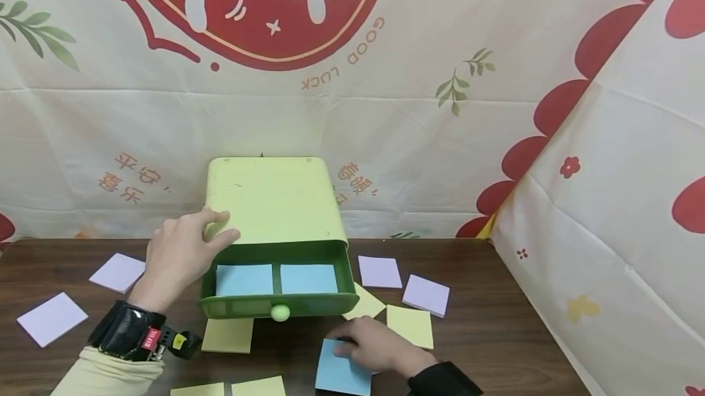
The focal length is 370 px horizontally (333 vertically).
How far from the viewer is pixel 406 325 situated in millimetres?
647

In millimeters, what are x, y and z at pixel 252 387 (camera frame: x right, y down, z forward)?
(-144, 308, 509)

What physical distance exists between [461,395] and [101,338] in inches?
14.64

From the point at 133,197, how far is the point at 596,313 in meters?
0.772

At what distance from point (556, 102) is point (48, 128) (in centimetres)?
77.0

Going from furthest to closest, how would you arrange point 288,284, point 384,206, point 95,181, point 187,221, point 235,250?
point 288,284, point 384,206, point 95,181, point 235,250, point 187,221

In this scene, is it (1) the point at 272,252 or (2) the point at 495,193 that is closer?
(1) the point at 272,252

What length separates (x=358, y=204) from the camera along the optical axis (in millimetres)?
742

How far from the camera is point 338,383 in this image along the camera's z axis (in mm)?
513

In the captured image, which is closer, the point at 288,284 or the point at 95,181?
the point at 95,181

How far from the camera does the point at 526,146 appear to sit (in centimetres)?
72.9

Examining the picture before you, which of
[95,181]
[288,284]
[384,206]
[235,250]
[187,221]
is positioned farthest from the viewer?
[288,284]

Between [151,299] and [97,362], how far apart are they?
0.073 meters

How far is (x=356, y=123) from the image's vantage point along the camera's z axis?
23.98 inches

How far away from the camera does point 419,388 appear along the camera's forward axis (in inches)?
16.69

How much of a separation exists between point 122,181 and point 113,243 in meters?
0.168

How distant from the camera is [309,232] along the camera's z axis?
50.1 cm

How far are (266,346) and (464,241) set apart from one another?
511mm

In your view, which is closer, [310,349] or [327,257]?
[327,257]

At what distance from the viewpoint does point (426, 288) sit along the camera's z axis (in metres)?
0.730

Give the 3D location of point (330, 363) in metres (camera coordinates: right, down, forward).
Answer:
(-0.031, 0.265, 0.522)

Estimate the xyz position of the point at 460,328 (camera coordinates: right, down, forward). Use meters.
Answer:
(0.189, 0.257, 0.685)

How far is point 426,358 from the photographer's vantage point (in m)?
0.462
